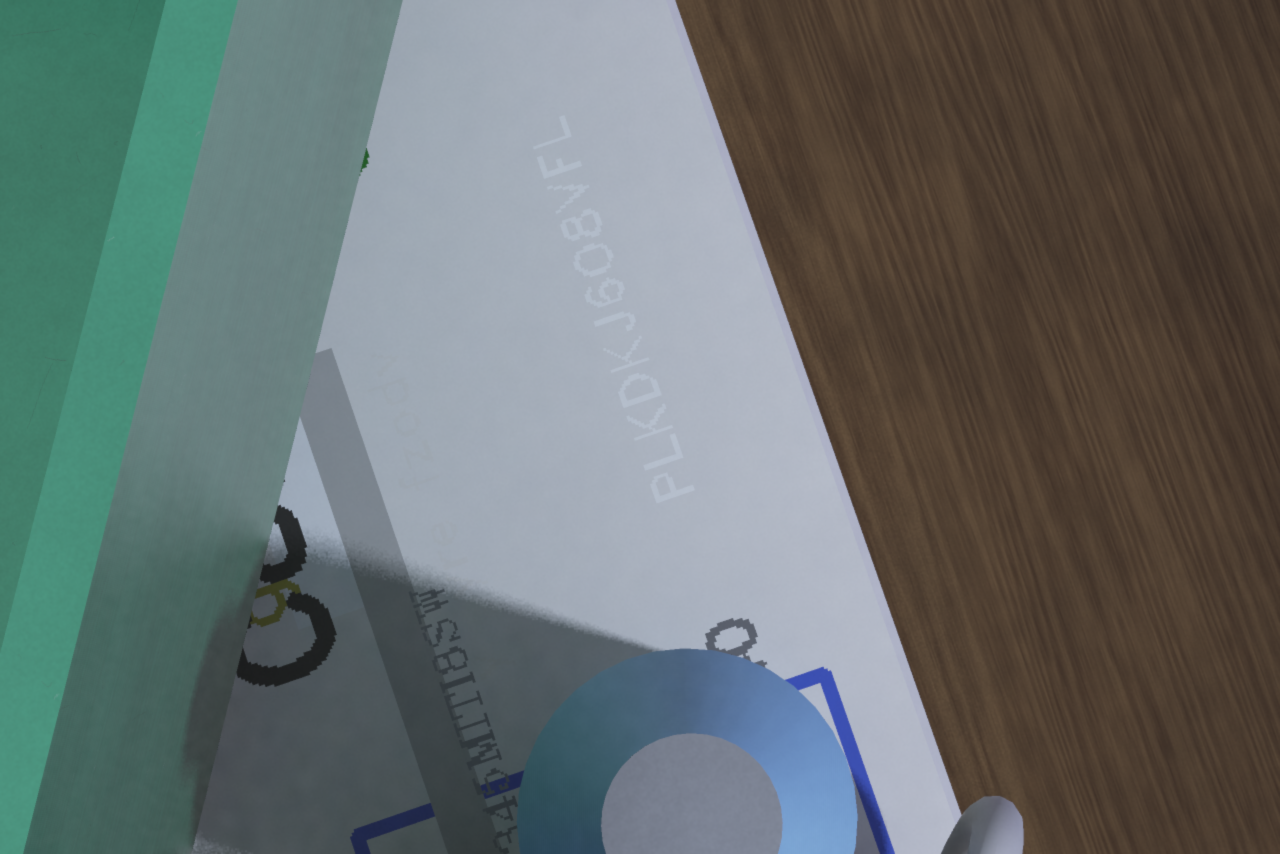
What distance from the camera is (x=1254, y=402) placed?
1439 millimetres

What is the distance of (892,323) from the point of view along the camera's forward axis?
4.728ft

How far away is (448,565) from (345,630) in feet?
0.084

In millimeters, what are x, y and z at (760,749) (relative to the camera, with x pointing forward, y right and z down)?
(621, 21, 56)

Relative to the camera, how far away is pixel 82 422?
0.542m

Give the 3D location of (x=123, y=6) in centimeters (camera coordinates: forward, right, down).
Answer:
(76.8, -11.0, -9.0)

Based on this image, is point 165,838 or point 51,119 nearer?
point 165,838

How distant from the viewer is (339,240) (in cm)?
75.9

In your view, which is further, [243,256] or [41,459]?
[41,459]

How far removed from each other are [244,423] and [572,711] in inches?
3.43

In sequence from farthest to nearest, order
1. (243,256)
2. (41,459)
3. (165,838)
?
1. (41,459)
2. (165,838)
3. (243,256)

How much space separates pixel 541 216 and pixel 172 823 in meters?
0.153

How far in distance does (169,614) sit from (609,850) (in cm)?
9.5

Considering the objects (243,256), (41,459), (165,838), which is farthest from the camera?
(41,459)

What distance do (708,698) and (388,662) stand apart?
145 millimetres

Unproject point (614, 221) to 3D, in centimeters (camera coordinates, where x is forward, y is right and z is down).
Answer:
(76.7, -0.5, -4.4)

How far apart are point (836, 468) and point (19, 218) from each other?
7.13 inches

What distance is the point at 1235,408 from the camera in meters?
1.438

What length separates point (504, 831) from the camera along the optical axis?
0.755 metres

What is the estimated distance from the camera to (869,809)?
756 millimetres

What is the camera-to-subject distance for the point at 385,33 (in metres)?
0.753

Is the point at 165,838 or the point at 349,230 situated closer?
the point at 165,838

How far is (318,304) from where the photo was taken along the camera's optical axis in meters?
0.748
